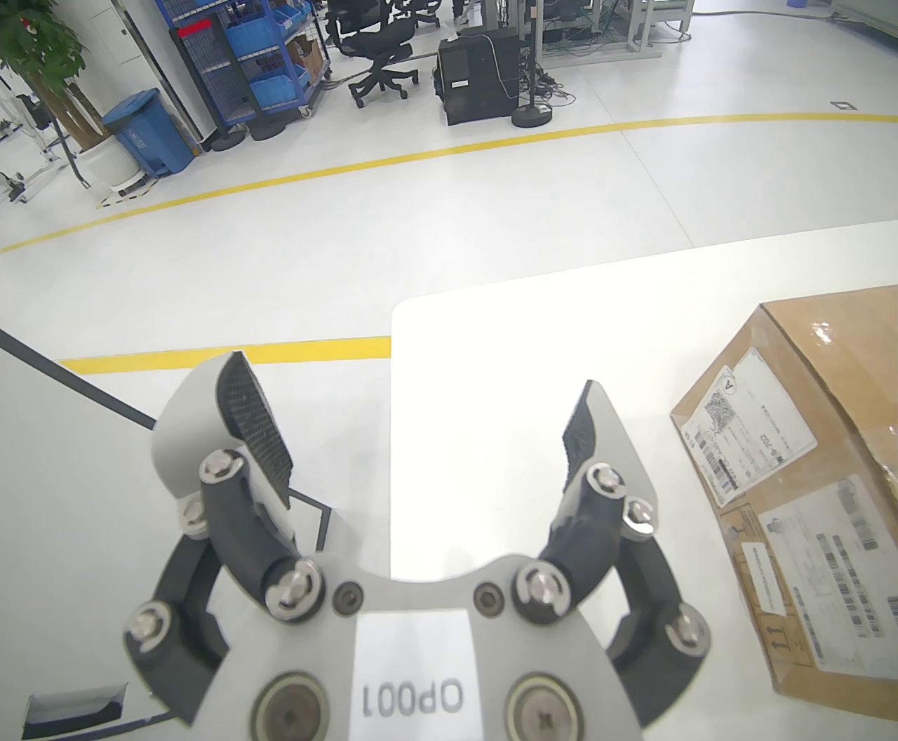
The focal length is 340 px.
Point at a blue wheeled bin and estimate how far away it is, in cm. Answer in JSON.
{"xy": [148, 134], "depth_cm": 232.4}
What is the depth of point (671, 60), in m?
2.262
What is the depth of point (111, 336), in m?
1.560
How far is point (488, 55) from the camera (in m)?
1.900
